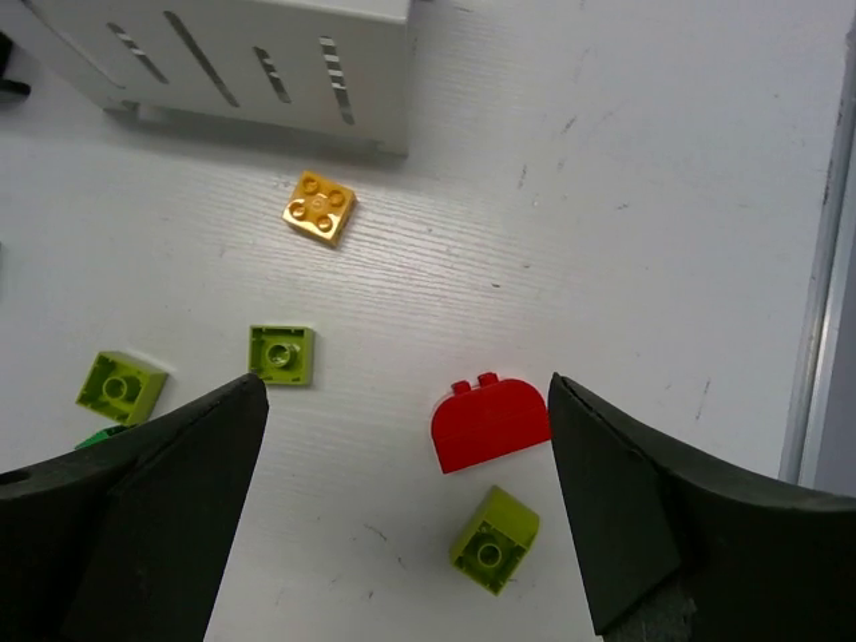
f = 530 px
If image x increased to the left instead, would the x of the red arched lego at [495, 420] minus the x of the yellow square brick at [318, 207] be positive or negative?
Negative.
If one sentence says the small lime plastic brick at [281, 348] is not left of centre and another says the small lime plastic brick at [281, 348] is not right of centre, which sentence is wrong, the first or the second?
The first.
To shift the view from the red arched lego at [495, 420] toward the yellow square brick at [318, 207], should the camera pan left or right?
Left.
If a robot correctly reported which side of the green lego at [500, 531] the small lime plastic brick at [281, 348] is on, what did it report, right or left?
Left.
